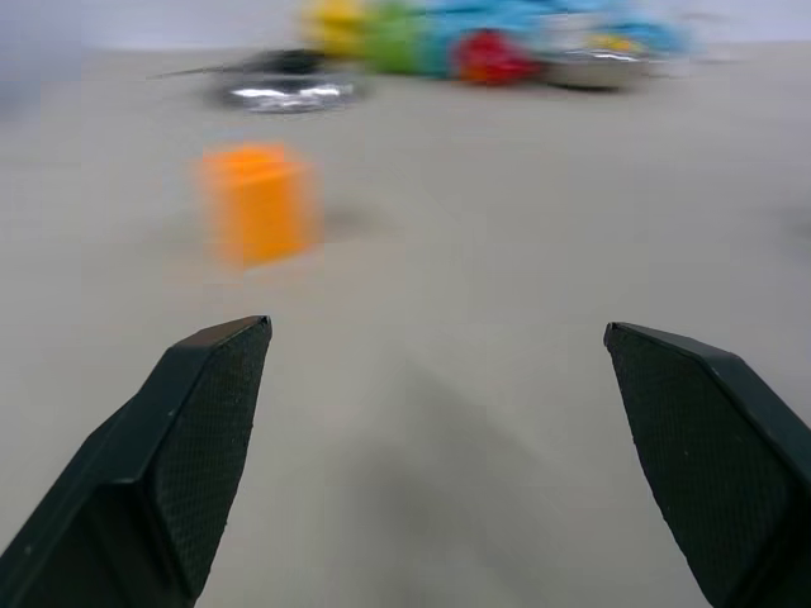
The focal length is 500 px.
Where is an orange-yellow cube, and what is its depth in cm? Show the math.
Position in the image: (260, 204)
Edge pixels: (247, 145), (274, 260)
Size in pixels = √((274 − 247)² + (260 − 145)²) = 118 px
Physical size ≈ 5.3 cm
Depth = focal length × physical size / size in pixels = 500 × 5.3 / 118 = 22.5 cm
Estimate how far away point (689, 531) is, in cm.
7.3
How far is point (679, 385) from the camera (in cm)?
7.8
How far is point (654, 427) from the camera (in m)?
0.084
